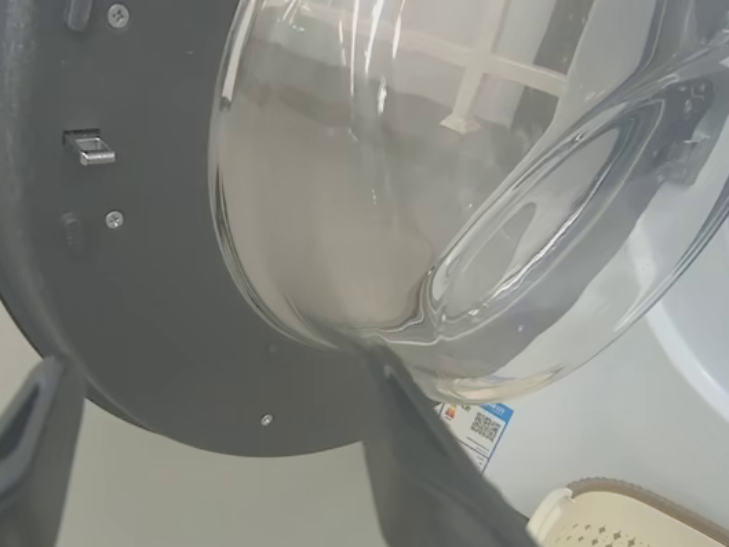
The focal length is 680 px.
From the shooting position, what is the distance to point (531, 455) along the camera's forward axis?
2.343 feet

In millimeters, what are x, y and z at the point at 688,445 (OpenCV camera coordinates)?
(264, 142, 622)

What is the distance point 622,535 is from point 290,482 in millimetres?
299

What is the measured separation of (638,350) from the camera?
615mm

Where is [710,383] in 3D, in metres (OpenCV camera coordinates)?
(0.273, 0.088, 0.603)

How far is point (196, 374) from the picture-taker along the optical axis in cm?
31.2

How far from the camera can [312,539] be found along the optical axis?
0.64 metres

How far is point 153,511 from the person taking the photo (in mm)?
611

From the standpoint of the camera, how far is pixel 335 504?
683 mm

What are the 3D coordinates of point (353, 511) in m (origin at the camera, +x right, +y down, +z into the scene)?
(-0.013, 0.232, 0.678)

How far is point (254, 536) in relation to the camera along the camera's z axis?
2.045 ft

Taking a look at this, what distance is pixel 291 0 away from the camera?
229 millimetres

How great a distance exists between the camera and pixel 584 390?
0.65m
